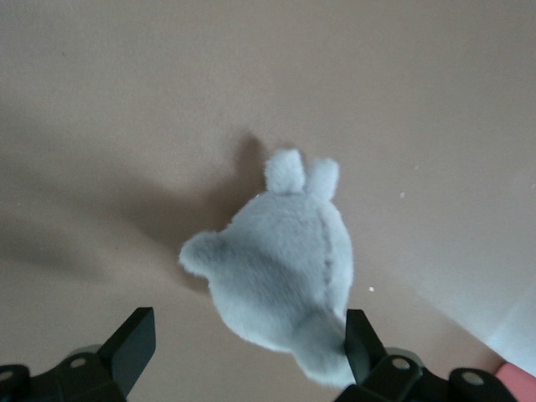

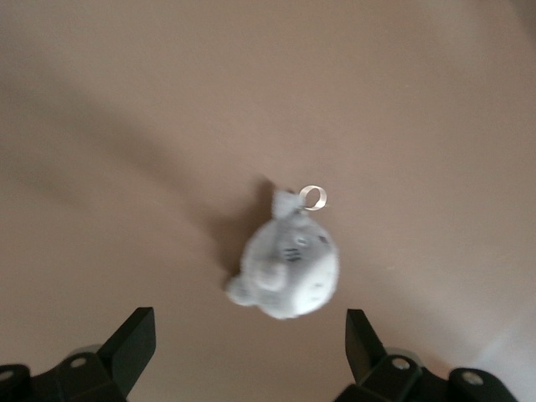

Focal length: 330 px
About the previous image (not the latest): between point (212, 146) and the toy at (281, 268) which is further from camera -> point (212, 146)
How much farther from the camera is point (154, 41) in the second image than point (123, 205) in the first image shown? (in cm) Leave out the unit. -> 5.6
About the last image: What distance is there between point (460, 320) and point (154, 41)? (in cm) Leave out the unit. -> 49.2
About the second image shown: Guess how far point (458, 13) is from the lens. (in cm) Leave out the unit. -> 30.0
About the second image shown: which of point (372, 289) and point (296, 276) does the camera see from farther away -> point (372, 289)
